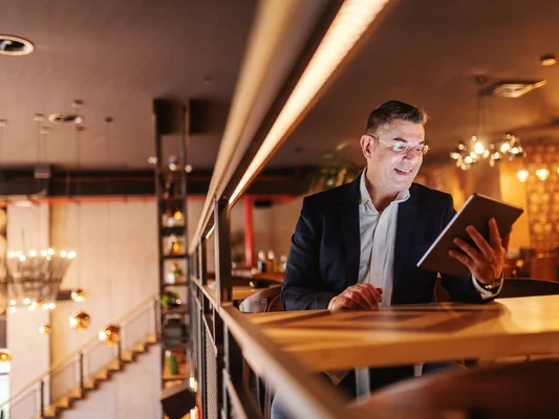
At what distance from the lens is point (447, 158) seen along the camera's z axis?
7665mm

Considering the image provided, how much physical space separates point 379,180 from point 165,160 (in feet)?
30.0

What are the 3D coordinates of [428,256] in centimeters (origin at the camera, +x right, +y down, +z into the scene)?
(34, 11, 133)

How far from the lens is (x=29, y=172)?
11.1 metres

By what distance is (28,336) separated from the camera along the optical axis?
11731 millimetres

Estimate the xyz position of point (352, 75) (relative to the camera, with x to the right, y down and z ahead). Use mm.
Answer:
(762, -1387, 5977)

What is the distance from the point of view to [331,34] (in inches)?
22.9

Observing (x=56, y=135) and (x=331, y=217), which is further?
(x=56, y=135)

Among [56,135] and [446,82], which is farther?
[56,135]

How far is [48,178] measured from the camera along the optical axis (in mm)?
10786

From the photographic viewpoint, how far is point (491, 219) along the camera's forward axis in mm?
1326

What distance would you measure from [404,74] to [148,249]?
8.42 m

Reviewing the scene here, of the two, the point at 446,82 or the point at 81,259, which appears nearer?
the point at 446,82

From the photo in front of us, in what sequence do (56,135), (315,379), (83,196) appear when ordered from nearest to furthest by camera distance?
(315,379) < (56,135) < (83,196)

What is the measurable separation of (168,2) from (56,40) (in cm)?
124

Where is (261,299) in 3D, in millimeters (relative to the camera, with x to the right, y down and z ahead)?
(-73, 370, 2378)

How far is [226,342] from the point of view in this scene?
3.62 ft

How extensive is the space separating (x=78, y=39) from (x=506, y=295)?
161 inches

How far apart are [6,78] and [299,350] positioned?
19.8 feet

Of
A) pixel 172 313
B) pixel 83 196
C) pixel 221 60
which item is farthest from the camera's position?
pixel 83 196

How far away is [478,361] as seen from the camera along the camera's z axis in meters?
1.36

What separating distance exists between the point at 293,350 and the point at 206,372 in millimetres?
1382

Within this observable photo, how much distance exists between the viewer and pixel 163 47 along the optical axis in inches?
204
